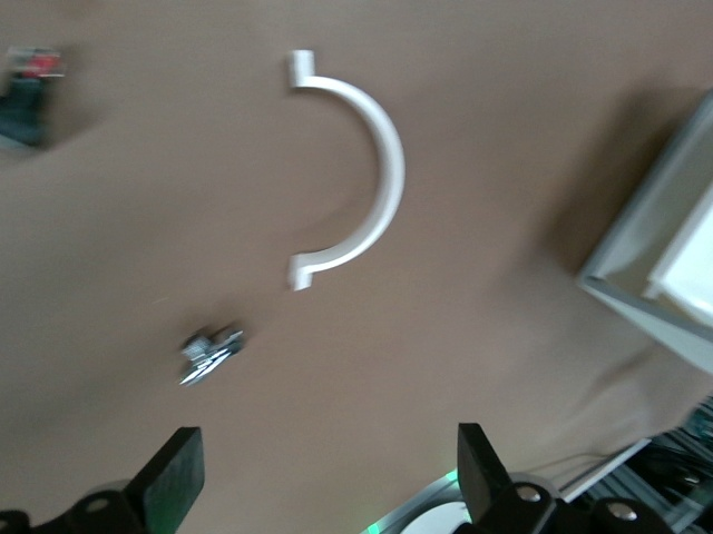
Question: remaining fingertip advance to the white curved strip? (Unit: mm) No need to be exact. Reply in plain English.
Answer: 227 mm more.

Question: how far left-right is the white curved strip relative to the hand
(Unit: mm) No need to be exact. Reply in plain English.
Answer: Something like 38 mm left.

